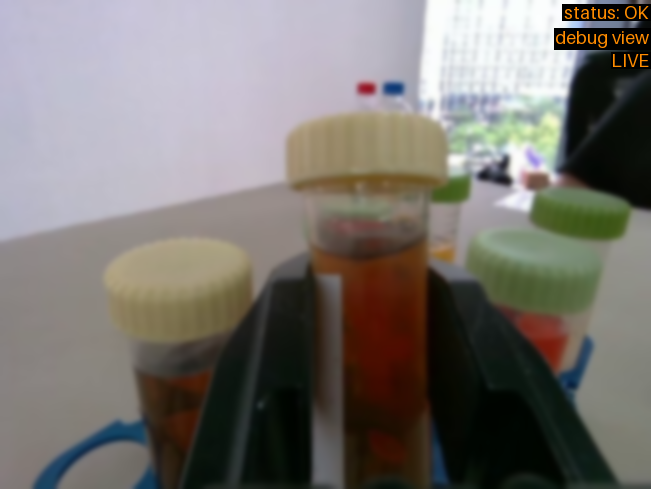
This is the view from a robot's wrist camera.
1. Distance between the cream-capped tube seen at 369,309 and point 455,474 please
It's about 3.2 cm.
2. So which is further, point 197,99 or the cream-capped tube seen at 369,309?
Farther: point 197,99
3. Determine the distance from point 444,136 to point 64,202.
Straight line: 56.5 cm.
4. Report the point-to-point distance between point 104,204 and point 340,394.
~57.0 cm
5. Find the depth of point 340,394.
Depth: 8.2 cm.
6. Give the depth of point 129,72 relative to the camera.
54.1 cm, roughly.
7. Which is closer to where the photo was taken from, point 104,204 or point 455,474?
Point 455,474, by the look of it.
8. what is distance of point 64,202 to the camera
Roughly 52.5 cm from the viewpoint.
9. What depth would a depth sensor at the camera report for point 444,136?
Maybe 8.4 cm.
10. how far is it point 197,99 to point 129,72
About 9.9 cm apart.
